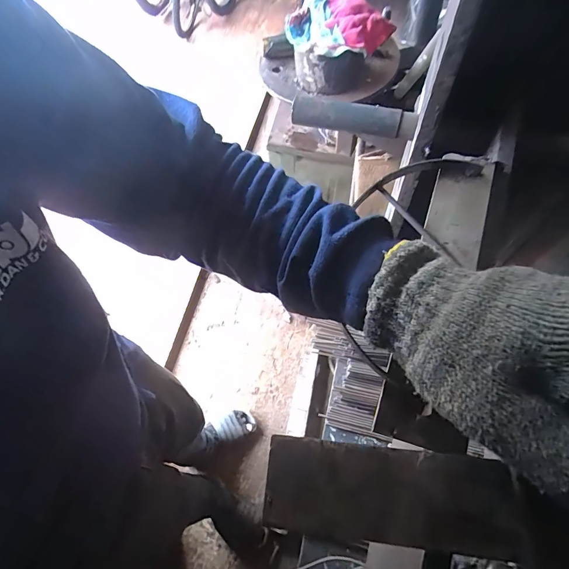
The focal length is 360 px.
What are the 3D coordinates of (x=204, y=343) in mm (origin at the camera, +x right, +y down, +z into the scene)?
(-292, 215, 1305)

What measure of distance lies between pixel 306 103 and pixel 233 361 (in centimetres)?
98.1

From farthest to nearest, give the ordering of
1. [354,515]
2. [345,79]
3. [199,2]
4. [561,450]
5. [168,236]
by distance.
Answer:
1. [199,2]
2. [345,79]
3. [168,236]
4. [354,515]
5. [561,450]

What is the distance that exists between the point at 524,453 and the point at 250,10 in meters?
2.85

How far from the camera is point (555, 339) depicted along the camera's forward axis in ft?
0.45

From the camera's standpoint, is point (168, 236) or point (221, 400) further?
point (221, 400)

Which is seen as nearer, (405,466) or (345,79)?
(405,466)

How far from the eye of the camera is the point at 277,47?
2.067ft

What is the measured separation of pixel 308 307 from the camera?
0.24 m

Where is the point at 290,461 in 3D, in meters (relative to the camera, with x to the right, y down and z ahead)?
(0.003, 0.106, 0.213)

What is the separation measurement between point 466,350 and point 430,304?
2.9 centimetres

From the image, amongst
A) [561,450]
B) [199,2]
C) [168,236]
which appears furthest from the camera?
[199,2]

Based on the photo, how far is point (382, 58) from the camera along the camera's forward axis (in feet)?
2.04

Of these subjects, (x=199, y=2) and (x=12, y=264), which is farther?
(x=199, y=2)

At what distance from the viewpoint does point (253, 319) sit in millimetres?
1329

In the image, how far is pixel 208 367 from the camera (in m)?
1.27

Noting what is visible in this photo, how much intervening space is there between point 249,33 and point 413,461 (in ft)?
8.23

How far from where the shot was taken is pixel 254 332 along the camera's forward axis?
51.59 inches

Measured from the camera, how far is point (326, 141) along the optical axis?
960 mm

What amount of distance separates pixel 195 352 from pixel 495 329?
1.24 m

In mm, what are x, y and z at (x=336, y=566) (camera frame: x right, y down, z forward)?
(98, 532, 670)

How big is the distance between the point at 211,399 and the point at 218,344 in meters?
0.20

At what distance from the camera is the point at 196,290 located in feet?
4.68
